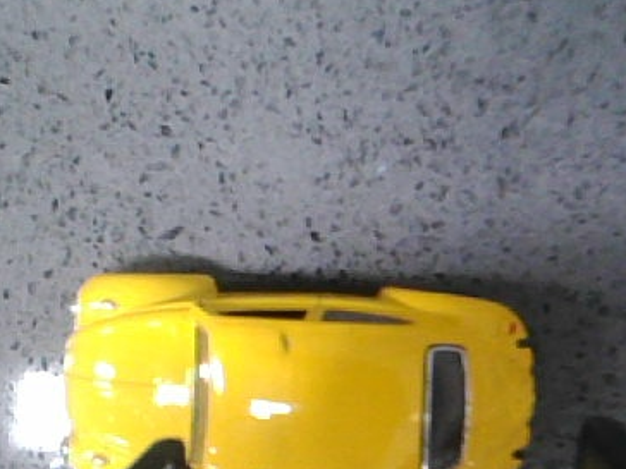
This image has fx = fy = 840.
What depth does the camera see the surface at 289,54 at? Answer in a sentence.
The distance between the lens and the surface at 289,54 is 0.205 meters.
From the camera's point of view, is the surface at 542,103 or the surface at 274,444 farther away? Answer in a sentence.
Of the surface at 274,444 and the surface at 542,103, the more distant from the viewpoint is the surface at 542,103.
Is the surface at 468,231 more remote from the camera than the surface at 337,440? Yes or no?
Yes.
How much distance separates the camera from the surface at 394,145? Answer in a sentence.
The range from the camera to the surface at 394,145 is 0.201 meters.
how far away is the surface at 365,16 from the camera in this shot
Answer in a sentence.
As far as I can tell, the surface at 365,16 is 0.203 meters from the camera.
